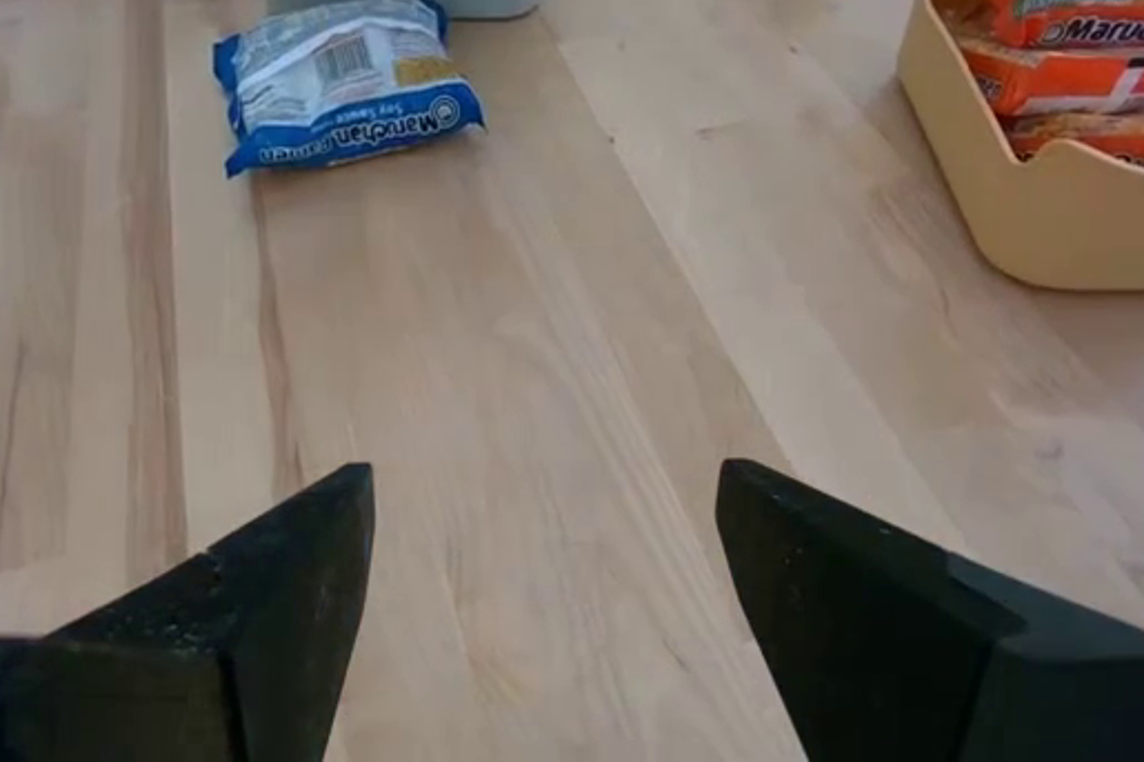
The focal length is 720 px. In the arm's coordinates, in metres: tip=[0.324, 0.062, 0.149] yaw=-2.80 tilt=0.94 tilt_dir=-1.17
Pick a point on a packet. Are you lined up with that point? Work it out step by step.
Packet: at (343, 78)
Spot straight below the gripper: (544, 675)
Error right in the image ≈ -0.086 m
Error up in the image ≈ 0.274 m
Image right, in the arm's axes = (cos(yaw), sin(yaw)) = (cos(-2.80), sin(-2.80)) = (-0.942, -0.335)
Image up, in the arm's axes = (-sin(yaw), cos(yaw)) = (0.335, -0.942)
Move = error right · image right + error up · image up = -0.086 · (-0.942, -0.335) + 0.274 · (0.335, -0.942) = (0.173, -0.229) m
Goal = tip + move = (0.324, 0.062) + (0.173, -0.229) = (0.497, -0.167) m
Length of the move = √(0.173² + (-0.229)²) = 0.287 m
Lined up (within 0.02 m)? 0.287 ≥ 0.02, so no
